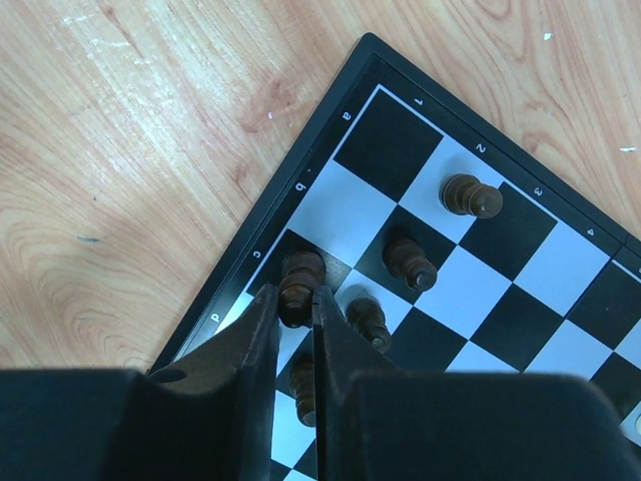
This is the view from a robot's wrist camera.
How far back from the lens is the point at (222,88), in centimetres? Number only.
17.0
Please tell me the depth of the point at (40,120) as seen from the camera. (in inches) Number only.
6.5
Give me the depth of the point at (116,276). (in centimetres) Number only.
18.4
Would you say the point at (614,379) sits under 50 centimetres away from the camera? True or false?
True
